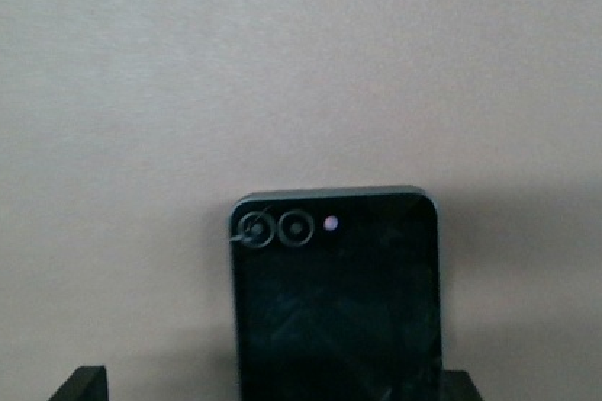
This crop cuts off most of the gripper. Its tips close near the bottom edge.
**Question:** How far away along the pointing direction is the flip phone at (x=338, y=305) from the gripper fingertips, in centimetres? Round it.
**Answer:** Close to 3 centimetres.

